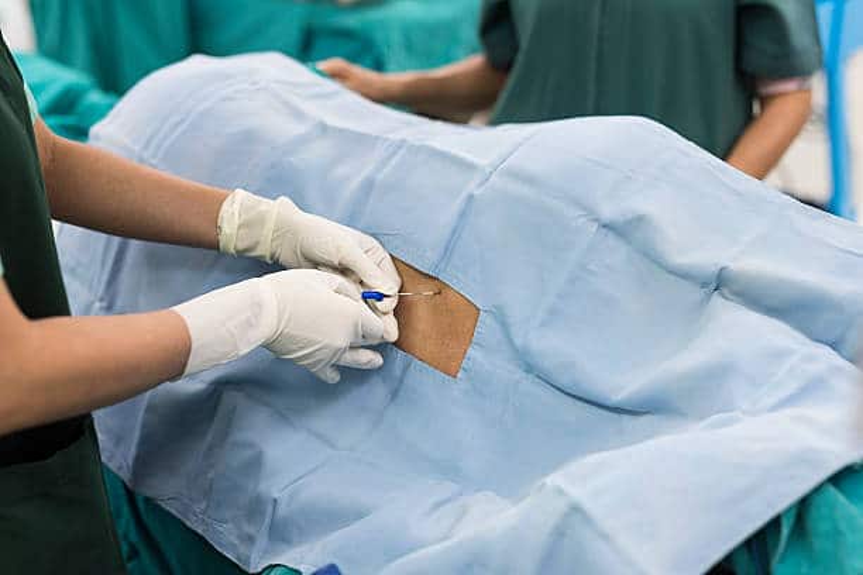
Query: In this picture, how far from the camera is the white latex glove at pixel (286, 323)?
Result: Estimated at 1.298m.
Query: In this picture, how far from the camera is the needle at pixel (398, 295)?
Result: Estimated at 1.403m.
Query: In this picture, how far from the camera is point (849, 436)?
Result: Estimated at 1.164m.
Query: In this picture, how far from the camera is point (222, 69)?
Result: Estimated at 1.610m.
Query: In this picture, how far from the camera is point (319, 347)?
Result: Estimated at 1.321m.
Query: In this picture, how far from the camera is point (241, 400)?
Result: Estimated at 1.434m.
